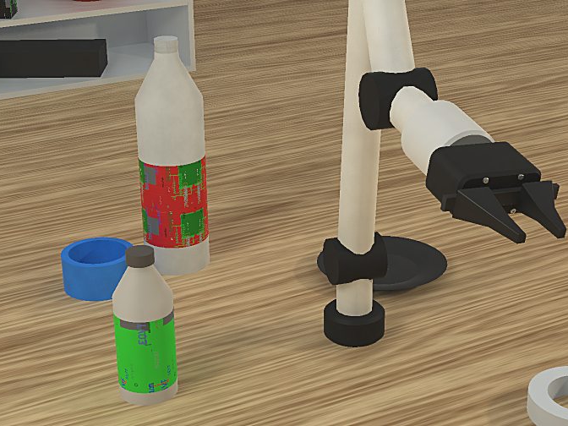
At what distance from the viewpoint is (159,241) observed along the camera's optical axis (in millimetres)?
1530

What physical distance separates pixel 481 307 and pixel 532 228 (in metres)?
0.273

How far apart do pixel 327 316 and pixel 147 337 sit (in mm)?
244

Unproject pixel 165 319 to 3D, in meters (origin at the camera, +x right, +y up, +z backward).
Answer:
(-0.125, -0.112, -1.218)

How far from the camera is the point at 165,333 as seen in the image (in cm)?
122.3

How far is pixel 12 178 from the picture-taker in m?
1.896

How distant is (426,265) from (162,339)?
17.90 inches

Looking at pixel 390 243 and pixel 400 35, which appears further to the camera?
pixel 390 243

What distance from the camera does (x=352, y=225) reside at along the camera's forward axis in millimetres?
1305

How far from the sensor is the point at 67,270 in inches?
58.19

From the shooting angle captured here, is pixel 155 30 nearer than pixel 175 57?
No

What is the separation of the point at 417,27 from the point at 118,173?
1.182 m

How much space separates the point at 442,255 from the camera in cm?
155.7

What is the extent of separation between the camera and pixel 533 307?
144.5 centimetres

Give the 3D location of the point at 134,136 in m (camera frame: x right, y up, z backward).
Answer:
(-0.269, 0.138, -2.091)

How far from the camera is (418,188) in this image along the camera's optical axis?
6.003ft

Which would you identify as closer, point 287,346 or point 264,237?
point 287,346
